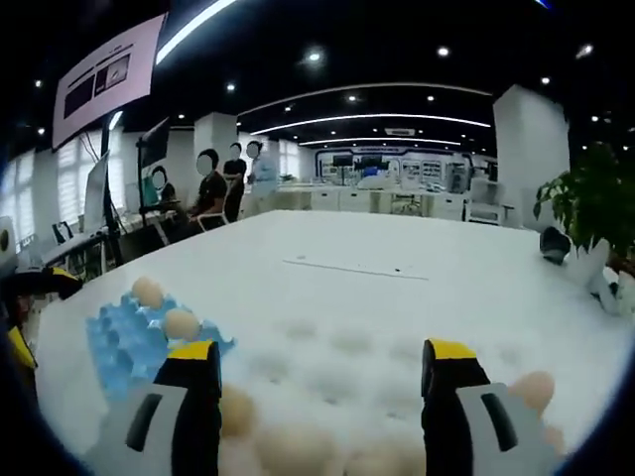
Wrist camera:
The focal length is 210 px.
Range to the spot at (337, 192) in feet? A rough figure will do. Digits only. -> 9
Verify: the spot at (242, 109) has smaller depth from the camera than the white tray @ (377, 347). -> No.
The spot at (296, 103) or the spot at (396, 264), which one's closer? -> spot at (396, 264)
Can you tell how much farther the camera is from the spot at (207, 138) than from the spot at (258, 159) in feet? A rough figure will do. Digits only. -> 2
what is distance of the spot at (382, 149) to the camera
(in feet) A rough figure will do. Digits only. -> 17
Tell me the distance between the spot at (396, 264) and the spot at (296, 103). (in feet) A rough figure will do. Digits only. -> 16
